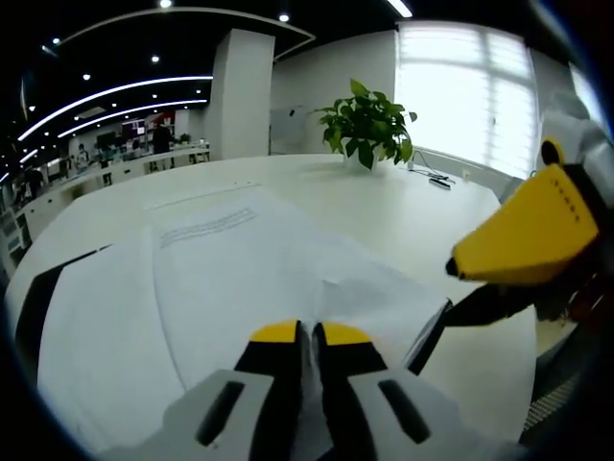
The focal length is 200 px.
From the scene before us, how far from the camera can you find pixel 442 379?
8.1cm

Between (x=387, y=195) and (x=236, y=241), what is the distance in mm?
372

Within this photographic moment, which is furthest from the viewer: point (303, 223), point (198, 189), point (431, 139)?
point (431, 139)

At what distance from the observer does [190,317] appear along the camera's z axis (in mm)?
112

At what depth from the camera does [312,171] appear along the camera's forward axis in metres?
0.660

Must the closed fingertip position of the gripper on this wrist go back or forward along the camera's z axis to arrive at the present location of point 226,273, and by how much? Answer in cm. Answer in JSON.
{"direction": "forward", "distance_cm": 4.4}

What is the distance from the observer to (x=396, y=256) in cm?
21.4

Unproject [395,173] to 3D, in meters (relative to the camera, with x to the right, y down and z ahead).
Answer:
(0.390, -0.258, 0.829)

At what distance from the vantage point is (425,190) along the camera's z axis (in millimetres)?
567

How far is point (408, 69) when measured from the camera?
1.587 metres

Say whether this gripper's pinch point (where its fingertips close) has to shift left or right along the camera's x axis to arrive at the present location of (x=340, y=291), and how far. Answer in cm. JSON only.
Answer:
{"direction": "right", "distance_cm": 2.0}

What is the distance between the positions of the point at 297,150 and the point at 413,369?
3301mm

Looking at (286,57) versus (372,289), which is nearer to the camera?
(372,289)

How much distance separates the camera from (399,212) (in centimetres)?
34.9

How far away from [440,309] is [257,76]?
310.8 cm

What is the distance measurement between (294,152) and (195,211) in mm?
3114

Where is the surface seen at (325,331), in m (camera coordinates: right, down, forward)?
(0.008, 0.050, 0.091)

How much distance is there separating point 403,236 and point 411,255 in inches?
2.00

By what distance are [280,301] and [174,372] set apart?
90 millimetres

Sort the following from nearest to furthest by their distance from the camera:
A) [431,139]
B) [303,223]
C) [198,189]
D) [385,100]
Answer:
[303,223] < [198,189] < [385,100] < [431,139]

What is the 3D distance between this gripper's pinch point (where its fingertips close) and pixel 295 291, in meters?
0.037

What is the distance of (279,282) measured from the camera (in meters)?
0.154

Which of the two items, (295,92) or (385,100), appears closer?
(385,100)

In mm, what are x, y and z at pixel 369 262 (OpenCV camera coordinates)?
(57, 30, 183)

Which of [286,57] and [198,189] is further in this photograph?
[286,57]

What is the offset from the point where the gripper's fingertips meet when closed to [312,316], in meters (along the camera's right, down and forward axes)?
(-0.001, -0.002, 0.009)

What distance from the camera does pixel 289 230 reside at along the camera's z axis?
233 millimetres
